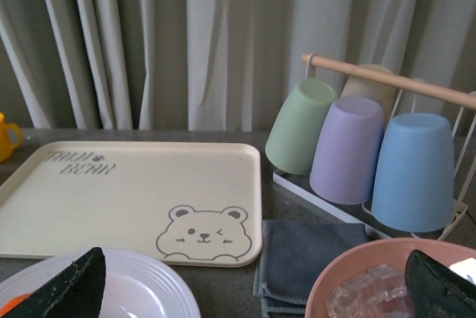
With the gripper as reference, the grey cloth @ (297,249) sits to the right.
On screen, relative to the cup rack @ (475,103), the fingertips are lower.
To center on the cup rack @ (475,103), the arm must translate right.
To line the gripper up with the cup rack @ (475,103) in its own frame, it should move 23.7 cm to the right and 4.4 cm down.
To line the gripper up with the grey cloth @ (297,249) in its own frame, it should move 7.0 cm to the right and 20.1 cm down.
